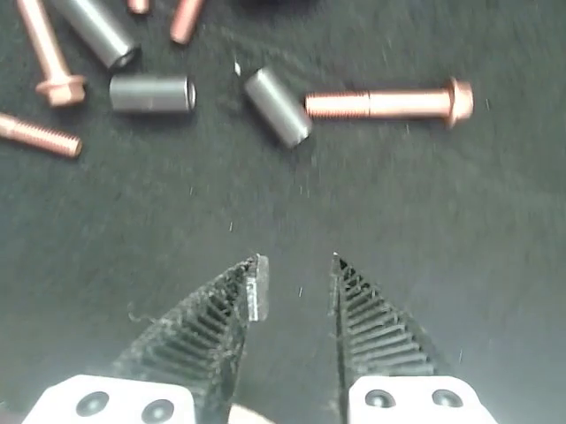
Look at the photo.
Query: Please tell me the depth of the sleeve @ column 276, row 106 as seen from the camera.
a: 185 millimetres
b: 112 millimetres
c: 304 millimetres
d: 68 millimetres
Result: a
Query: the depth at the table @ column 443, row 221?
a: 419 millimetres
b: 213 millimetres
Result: b
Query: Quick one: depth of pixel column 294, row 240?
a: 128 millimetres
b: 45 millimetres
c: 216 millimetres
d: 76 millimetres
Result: c
